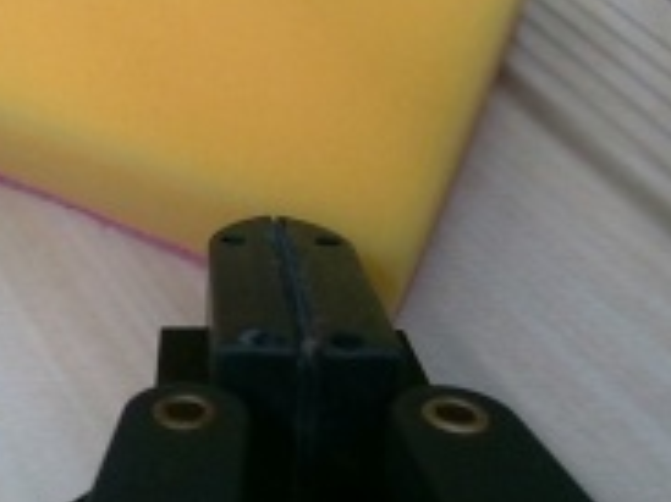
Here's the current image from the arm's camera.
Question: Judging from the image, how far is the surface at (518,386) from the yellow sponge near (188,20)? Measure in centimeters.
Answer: 7.5 cm

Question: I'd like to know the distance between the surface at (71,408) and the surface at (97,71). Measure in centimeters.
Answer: 5.4 cm

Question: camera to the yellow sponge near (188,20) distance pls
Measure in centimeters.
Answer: 11.9 cm

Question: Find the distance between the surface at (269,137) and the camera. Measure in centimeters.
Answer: 10.9 cm

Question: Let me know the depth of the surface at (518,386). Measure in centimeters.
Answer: 12.7 cm

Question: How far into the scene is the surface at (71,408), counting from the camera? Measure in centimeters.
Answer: 12.4 cm

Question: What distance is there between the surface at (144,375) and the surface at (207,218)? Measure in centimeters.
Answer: 3.9 cm

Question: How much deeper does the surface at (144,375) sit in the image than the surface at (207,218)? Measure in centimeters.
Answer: 2.7 cm

